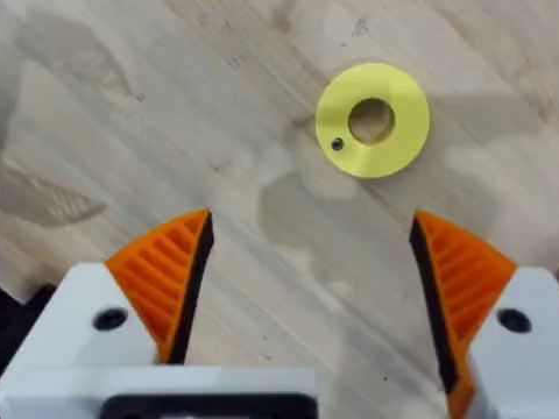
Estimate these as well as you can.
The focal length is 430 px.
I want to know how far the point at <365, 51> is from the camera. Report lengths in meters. Somewhere near 0.335 m.
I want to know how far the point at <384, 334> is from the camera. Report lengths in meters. Somewhere near 0.392 m.
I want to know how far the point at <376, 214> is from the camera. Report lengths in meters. Somewhere near 0.366 m.
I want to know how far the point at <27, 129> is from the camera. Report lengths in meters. Somewhere near 0.389 m.
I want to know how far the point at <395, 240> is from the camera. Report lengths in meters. Somewhere near 0.369 m.
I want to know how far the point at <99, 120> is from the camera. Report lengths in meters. Somewhere near 0.378 m.
